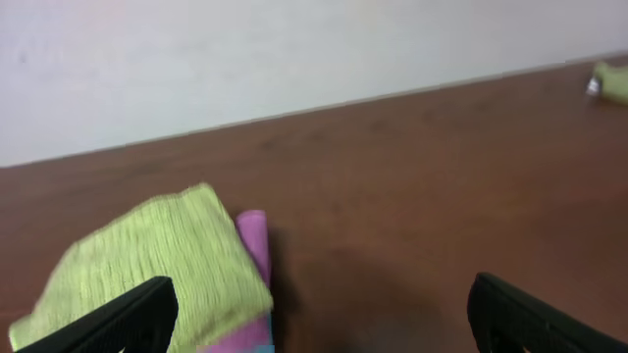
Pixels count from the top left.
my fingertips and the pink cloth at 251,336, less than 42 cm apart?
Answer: yes
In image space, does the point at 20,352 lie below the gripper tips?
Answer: yes
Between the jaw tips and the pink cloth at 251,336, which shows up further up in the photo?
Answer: the jaw tips
